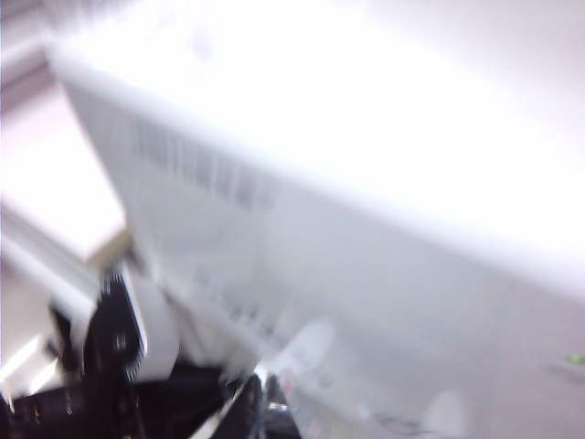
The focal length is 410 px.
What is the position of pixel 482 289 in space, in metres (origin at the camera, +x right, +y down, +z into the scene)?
(0.045, 0.017, 0.101)

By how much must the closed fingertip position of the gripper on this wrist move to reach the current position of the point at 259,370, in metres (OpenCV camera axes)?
(-0.014, 0.052, 0.147)

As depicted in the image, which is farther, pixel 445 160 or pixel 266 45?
pixel 266 45

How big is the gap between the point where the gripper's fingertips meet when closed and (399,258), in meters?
0.05

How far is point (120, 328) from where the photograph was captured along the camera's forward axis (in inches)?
8.95

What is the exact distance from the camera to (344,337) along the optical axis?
0.16 meters

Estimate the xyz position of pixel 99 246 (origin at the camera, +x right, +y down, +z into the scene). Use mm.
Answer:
(-171, 24, 360)

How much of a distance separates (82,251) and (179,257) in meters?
0.19

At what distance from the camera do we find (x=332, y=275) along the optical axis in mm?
135

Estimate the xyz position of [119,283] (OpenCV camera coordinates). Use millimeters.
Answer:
(-101, 37, 236)

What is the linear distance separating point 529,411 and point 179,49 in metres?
0.16

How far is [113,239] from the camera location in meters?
0.37

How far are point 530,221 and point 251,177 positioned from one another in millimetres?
74

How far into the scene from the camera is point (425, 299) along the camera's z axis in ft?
0.38

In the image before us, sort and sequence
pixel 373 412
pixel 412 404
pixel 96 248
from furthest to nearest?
pixel 96 248
pixel 373 412
pixel 412 404

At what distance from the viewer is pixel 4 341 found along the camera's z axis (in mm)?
1136

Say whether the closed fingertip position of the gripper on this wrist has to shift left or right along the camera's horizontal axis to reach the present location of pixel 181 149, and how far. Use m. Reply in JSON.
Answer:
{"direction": "left", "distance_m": 0.030}

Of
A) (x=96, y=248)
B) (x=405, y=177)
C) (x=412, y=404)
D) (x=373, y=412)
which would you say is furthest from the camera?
(x=96, y=248)

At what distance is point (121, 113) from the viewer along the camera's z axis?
0.15 meters

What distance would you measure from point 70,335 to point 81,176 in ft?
2.90

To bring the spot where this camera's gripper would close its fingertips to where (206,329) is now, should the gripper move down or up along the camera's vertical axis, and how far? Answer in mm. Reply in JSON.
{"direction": "down", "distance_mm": 36}

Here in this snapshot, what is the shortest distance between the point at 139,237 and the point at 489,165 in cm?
18.6

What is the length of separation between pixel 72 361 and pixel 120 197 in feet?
3.51

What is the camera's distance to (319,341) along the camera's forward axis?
17.3 centimetres

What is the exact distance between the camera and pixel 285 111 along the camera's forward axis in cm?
11.8

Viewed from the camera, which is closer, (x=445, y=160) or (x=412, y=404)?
(x=445, y=160)

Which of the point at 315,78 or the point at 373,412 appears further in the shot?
the point at 373,412
